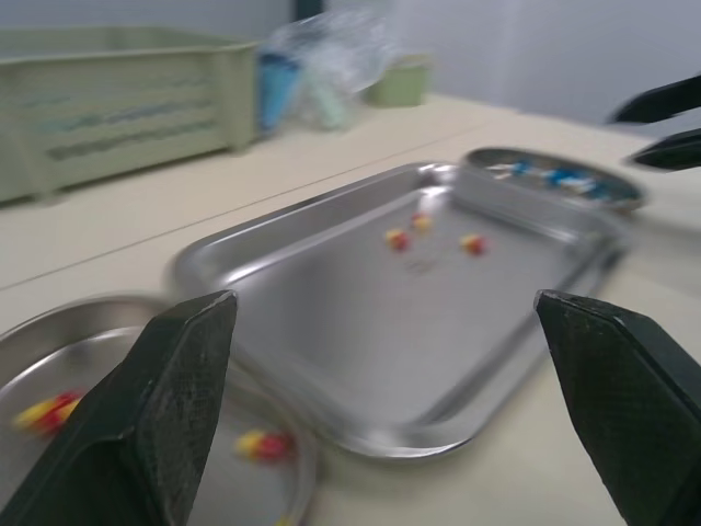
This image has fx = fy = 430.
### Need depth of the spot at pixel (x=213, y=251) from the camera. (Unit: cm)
approximately 27 cm

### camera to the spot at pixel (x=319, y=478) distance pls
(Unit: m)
approximately 0.17 m

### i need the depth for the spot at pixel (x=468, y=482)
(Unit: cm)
approximately 17 cm

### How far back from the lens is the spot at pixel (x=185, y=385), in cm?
approximately 7 cm

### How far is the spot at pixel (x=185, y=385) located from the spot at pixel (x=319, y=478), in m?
approximately 0.12 m

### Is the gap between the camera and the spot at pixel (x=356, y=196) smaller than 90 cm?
yes

